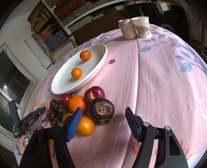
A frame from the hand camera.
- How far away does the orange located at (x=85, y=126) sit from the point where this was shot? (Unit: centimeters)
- 11.6 centimeters
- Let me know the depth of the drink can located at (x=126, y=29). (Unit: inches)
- 9.5 inches
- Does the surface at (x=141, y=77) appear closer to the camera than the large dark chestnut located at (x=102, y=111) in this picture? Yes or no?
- no
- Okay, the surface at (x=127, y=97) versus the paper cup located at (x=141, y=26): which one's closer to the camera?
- the surface at (x=127, y=97)
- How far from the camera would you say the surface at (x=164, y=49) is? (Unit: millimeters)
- 155 millimeters
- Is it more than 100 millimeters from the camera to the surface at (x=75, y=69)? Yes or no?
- yes
